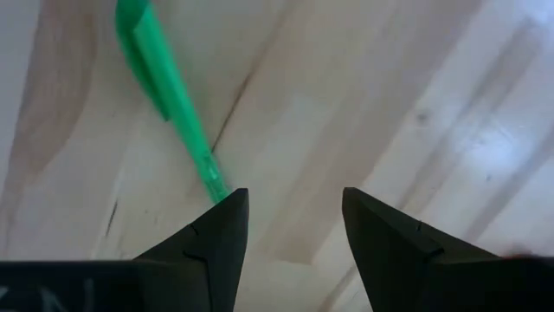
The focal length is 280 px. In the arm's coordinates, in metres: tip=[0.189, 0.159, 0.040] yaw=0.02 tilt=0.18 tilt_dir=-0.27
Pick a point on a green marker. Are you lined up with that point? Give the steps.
Green marker: at (164, 95)
Going straight down, the gripper lands at: (272, 140)
Gap right in the image ≈ -0.056 m
Gap up in the image ≈ 0.031 m
Image right, in the arm's axes = (cos(yaw), sin(yaw)) = (cos(0.02), sin(0.02)) = (1.000, 0.020)
Image up, in the arm's axes = (-sin(yaw), cos(yaw)) = (-0.020, 1.000)
Move = gap right * image right + gap up * image up = -0.056 * (1.000, 0.020) + 0.031 * (-0.020, 1.000) = (-0.057, 0.030) m
Goal = tip + move = (0.189, 0.159) + (-0.057, 0.030) = (0.132, 0.189) m
Distance to move = sqrt((-0.057)^2 + 0.030^2) = 0.064 m
Lined up (within 0.02 m)? 0.064 >= 0.02, so no
